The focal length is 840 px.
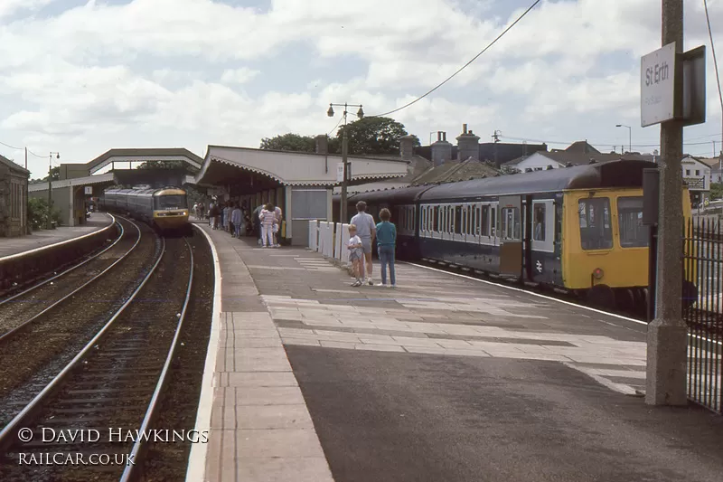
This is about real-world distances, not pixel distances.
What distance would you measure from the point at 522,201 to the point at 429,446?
42.2 feet

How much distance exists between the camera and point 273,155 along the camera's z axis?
3275cm

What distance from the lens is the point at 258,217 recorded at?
105 feet

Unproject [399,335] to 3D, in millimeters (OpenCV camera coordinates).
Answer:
(515, 1271, 11266)

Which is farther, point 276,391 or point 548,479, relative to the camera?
point 276,391

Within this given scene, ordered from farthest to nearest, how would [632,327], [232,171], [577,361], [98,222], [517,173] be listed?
[98,222], [232,171], [517,173], [632,327], [577,361]

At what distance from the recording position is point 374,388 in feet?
25.4

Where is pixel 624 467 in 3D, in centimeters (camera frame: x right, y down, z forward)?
(169, 145, 538)

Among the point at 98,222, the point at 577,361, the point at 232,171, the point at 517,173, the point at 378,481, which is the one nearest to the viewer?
the point at 378,481

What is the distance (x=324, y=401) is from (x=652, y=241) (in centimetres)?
333

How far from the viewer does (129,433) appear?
23.5 ft

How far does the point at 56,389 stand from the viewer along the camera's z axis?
8.98m

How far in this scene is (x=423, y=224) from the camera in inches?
1078

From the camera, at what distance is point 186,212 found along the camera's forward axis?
4634 centimetres

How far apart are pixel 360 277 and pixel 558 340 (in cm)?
706

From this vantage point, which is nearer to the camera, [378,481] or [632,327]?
[378,481]

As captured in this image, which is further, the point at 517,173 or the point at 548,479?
the point at 517,173

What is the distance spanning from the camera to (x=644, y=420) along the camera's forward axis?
674cm

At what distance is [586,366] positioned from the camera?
30.8 feet

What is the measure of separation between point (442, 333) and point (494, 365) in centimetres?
261

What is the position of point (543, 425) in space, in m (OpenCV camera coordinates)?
(1.39, 1.41, 6.44)

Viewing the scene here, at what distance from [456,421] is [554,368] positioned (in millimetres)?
2925

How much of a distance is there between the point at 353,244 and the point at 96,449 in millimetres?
10831
